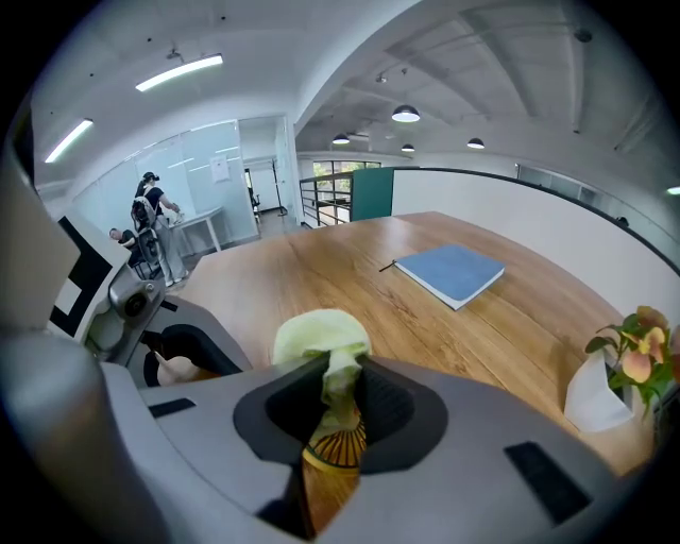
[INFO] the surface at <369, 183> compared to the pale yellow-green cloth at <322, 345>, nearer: the pale yellow-green cloth at <322, 345>
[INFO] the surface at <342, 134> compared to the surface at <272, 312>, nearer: the surface at <272, 312>
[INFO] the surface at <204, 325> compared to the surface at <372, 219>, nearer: the surface at <204, 325>
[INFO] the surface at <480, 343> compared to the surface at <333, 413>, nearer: the surface at <333, 413>
